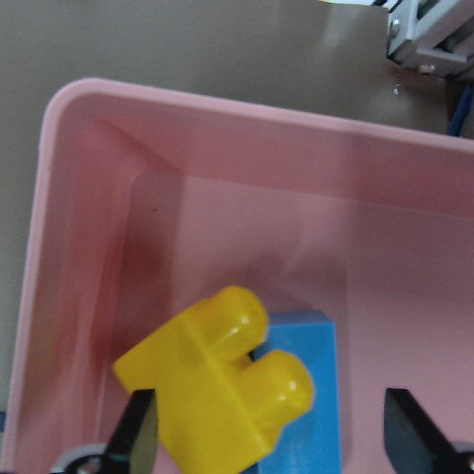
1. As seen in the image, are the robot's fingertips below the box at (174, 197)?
Yes.
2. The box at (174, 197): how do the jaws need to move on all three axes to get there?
It needs 0.047 metres to the left, 0.070 metres up and 0.084 metres forward.
